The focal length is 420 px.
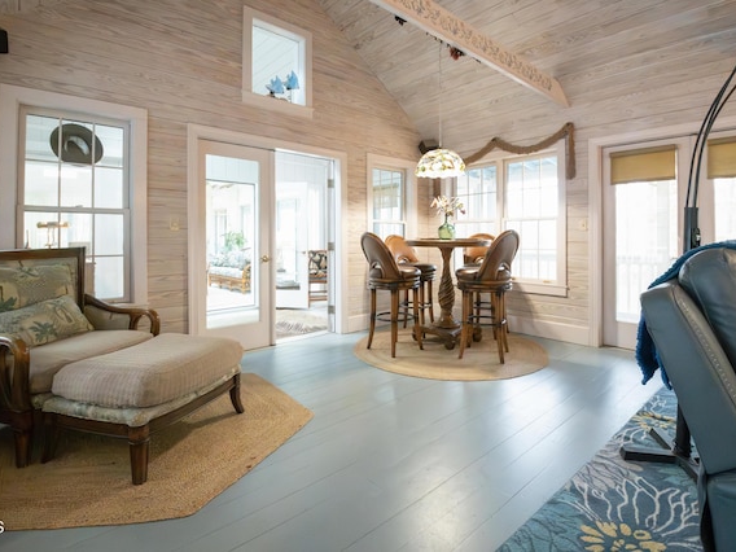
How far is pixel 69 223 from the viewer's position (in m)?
3.32

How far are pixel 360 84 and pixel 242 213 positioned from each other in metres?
2.21

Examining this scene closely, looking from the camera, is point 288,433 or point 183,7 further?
point 183,7

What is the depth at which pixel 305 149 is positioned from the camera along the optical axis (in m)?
4.59

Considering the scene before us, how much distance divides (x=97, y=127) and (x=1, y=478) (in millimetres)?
2588

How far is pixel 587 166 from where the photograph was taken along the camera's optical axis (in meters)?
4.31

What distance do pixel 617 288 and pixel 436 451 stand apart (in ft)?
10.2

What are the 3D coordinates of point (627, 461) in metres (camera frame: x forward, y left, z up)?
(2.08, -1.29, -0.93)

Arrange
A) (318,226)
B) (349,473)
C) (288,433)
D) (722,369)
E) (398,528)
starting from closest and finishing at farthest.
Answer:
(722,369)
(398,528)
(349,473)
(288,433)
(318,226)

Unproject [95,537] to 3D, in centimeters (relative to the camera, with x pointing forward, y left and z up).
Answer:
(160, 101, -97)

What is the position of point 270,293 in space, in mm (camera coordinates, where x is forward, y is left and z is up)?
(4469, 1023, -185)

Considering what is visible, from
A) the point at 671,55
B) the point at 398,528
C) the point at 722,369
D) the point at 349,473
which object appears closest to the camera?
the point at 722,369

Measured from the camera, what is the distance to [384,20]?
4.56m

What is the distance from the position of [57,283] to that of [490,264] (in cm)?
317

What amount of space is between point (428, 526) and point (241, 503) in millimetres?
780

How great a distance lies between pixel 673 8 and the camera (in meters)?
3.25

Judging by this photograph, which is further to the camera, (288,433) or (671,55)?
(671,55)

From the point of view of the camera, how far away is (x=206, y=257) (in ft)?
13.0

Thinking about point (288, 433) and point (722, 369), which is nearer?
point (722, 369)

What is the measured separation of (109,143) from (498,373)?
3.66 metres

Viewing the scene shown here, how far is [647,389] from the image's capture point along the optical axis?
10.1ft

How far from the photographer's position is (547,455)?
7.00ft

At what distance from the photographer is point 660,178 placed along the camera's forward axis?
3.88 m
